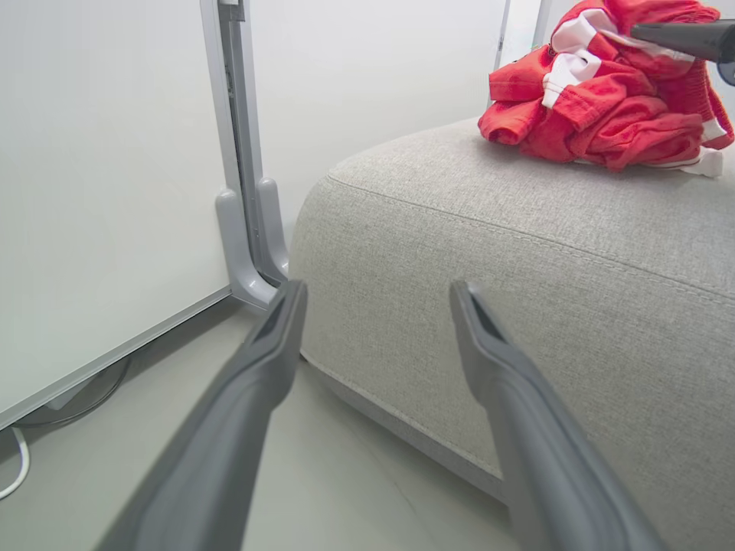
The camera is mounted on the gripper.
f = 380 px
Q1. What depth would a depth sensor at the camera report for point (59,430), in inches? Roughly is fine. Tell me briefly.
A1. Maybe 20 inches.

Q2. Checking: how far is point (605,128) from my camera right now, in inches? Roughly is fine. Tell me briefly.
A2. Somewhere near 11 inches.

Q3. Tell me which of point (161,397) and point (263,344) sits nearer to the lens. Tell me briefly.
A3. It looks like point (263,344) is nearer.

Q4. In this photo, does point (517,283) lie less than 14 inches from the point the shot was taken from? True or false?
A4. True

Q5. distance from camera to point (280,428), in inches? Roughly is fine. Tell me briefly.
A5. 20 inches from the camera.

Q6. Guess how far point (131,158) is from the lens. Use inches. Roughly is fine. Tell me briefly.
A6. Point (131,158) sits about 18 inches away.

